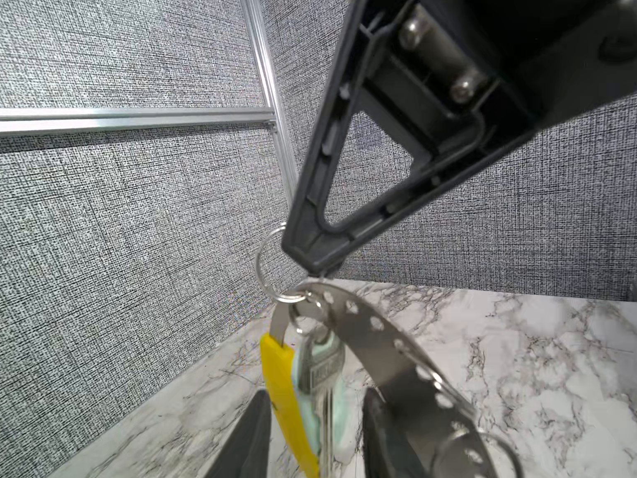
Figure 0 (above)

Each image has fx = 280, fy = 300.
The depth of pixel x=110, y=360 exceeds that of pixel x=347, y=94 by 16.4 inches.
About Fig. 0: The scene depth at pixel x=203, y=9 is 26.0 inches.
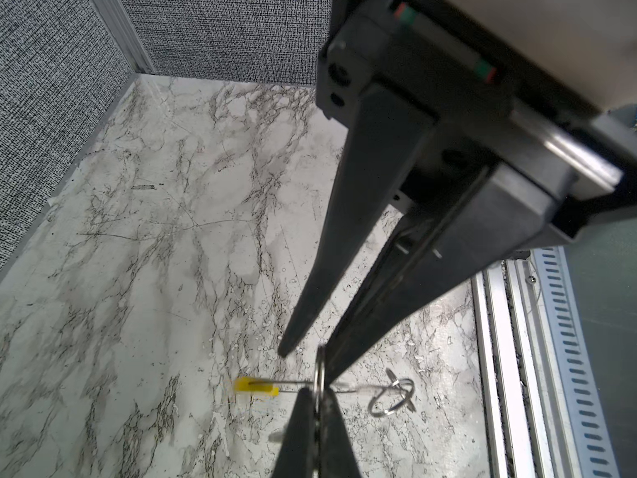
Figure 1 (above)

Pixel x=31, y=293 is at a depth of 16.0 inches.
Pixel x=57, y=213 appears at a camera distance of 18.6 inches.
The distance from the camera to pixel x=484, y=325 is 14.8 inches.
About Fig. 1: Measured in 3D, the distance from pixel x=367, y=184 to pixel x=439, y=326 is 14.1 inches.
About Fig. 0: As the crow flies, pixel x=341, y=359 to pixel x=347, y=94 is 3.2 inches.
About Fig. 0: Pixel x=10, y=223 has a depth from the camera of 16.2 inches.
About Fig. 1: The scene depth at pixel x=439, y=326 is 14.9 inches.
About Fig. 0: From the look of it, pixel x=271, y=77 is 31.3 inches from the camera.
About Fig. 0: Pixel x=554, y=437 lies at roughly 11.8 inches from the camera.
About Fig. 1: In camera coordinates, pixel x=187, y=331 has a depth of 14.9 inches.
